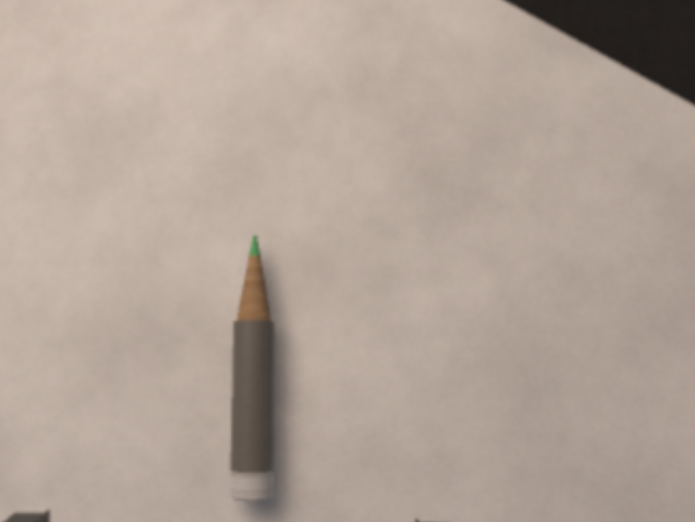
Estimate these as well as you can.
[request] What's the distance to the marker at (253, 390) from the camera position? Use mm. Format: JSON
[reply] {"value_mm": 246}
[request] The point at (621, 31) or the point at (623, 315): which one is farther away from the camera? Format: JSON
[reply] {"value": "point at (621, 31)"}
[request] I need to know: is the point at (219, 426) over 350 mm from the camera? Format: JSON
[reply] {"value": false}
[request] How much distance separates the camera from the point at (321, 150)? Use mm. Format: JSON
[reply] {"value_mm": 280}
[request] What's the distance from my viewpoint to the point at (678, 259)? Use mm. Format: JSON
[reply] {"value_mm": 264}
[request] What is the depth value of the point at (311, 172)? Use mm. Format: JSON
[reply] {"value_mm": 279}
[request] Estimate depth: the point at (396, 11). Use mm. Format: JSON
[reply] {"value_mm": 291}
